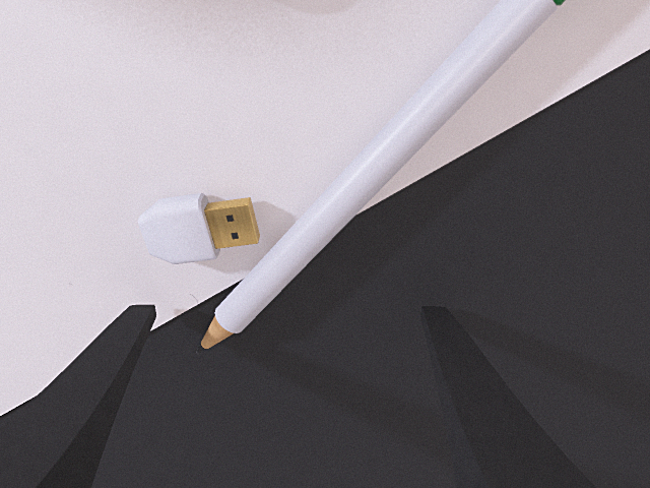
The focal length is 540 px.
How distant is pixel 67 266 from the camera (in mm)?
159

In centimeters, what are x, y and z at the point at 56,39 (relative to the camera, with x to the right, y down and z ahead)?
(-6.3, -4.8, 12.8)

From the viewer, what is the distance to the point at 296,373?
179 mm

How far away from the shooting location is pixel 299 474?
20.4cm

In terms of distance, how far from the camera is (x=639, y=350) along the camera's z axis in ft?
0.560

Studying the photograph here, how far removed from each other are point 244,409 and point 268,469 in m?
0.032

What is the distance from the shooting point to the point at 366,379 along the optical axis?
0.179 meters

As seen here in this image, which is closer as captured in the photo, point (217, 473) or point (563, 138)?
point (563, 138)

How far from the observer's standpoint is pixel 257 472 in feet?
0.668

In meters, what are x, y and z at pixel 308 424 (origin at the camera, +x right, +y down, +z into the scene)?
(-0.006, 0.063, 0.190)

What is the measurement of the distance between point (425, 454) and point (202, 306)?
0.098 m

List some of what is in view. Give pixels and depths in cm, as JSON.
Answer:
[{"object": "USB stick", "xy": [197, 227], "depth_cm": 14.2}, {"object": "pen", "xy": [382, 159], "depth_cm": 13.0}]

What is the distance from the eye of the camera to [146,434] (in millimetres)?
195

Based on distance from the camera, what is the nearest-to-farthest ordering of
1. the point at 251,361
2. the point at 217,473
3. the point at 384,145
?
the point at 384,145, the point at 251,361, the point at 217,473

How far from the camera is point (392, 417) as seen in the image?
188 millimetres

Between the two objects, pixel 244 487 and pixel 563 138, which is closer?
pixel 563 138

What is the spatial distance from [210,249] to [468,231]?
0.071 m

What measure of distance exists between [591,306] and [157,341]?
0.134 meters
